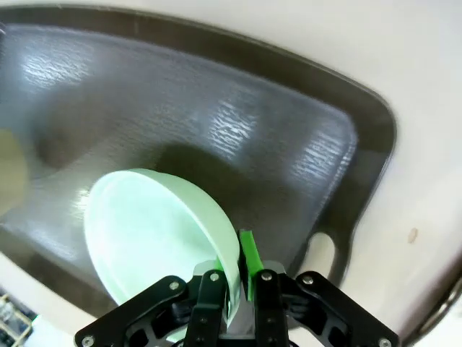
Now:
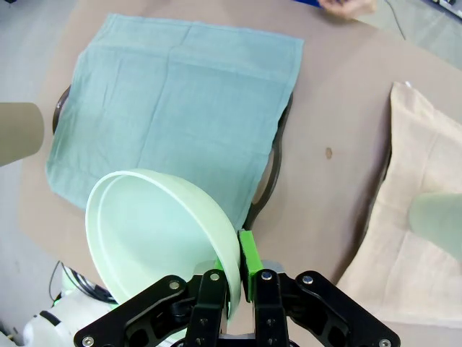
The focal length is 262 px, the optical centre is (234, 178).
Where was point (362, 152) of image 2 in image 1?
[455, 233]
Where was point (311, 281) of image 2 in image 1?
on the gripper
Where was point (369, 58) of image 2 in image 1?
out of view
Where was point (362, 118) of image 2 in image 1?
out of view
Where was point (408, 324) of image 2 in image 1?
out of view
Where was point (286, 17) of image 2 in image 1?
out of view
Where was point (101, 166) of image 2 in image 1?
[32, 216]
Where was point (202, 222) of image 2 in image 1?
moved
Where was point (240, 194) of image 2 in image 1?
hidden
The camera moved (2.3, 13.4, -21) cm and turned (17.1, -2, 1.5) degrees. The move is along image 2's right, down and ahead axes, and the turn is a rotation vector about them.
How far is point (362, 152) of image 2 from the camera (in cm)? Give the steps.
Match in image 1: (455, 233)
Lens distortion: too large to triangulate
Depth by eye ≈ 35.9 cm
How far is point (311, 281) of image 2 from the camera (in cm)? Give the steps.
Match in image 1: it moves with the camera, so can't triangulate
Depth by eye ≈ 11.3 cm
